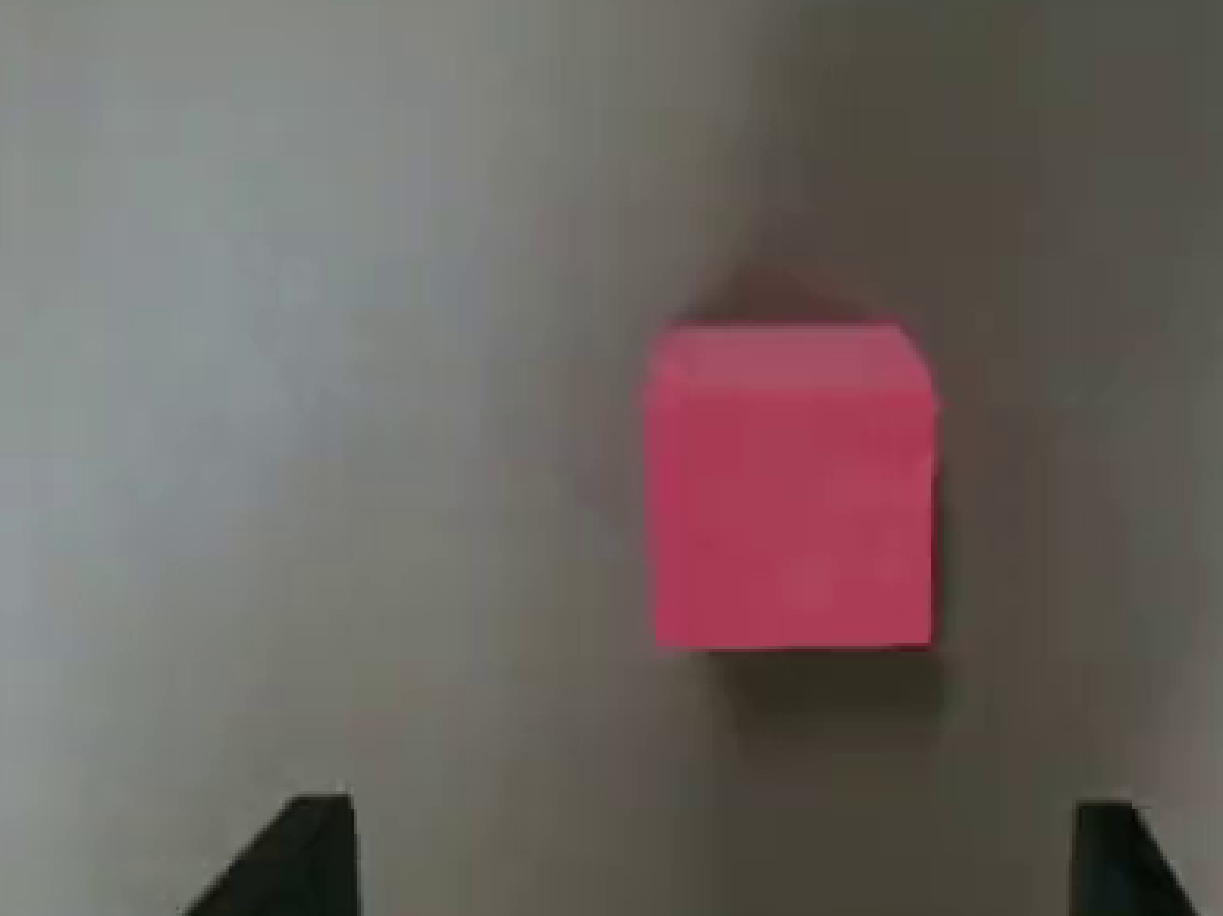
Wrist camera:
(1) Depth of the red foam block from the viewer? (in m)
Solution: 0.252
(2) How wide is the red foam block, for grasping purposes? (in m)
Solution: 0.061
